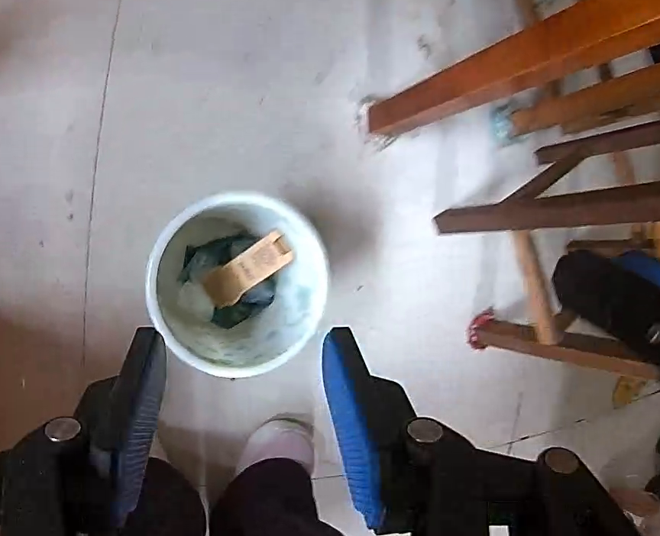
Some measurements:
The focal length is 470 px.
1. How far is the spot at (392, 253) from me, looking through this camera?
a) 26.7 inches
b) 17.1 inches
a
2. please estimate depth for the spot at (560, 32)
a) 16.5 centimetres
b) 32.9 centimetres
b
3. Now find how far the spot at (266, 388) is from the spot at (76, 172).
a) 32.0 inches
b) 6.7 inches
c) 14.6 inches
c
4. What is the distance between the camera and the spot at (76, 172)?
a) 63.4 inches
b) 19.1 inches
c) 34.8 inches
b
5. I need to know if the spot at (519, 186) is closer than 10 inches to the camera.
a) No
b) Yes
a
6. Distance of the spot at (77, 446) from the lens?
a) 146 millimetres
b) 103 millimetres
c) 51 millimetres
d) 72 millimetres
d
